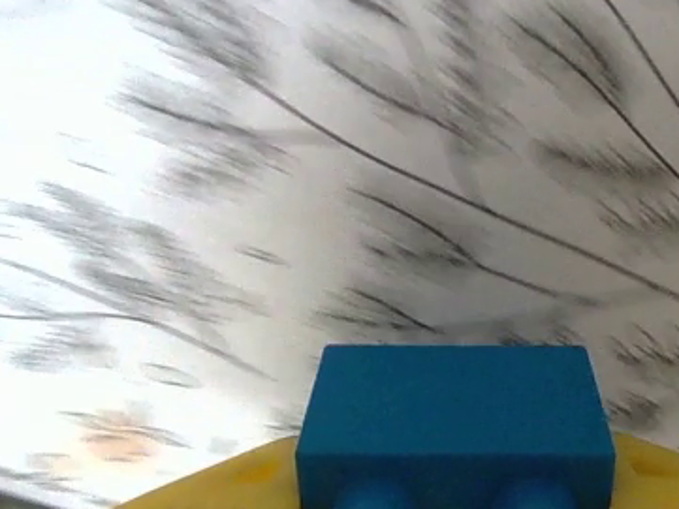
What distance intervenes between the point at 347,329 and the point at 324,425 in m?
0.029

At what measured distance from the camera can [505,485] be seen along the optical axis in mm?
75

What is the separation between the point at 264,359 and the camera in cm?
11.4

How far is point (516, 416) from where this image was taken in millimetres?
78

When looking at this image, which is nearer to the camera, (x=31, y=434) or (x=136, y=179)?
(x=136, y=179)

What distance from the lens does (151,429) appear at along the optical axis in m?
0.125

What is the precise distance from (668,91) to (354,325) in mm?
54

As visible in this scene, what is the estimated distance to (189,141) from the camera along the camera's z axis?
0.103m

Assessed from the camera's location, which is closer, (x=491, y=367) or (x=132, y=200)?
(x=491, y=367)

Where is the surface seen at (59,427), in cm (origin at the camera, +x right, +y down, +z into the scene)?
(-4.5, 2.8, 13.0)

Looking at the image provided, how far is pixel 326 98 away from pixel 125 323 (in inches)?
1.92

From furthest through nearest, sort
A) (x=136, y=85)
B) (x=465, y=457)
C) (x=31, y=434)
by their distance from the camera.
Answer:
(x=31, y=434), (x=136, y=85), (x=465, y=457)

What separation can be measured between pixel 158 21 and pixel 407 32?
0.107 ft

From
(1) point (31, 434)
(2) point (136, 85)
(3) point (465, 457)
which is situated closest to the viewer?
(3) point (465, 457)

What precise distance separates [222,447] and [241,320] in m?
0.024

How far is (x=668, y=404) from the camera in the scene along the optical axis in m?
0.100

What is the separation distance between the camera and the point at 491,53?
3.44 inches

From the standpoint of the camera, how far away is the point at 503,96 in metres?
0.089

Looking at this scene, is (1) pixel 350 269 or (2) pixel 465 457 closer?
(2) pixel 465 457

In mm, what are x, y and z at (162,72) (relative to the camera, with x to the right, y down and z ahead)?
(-23, -24, 100)

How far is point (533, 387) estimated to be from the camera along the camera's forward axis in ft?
0.271

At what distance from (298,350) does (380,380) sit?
0.088 feet

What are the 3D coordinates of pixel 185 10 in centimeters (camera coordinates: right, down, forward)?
(-2.0, -3.1, 9.5)
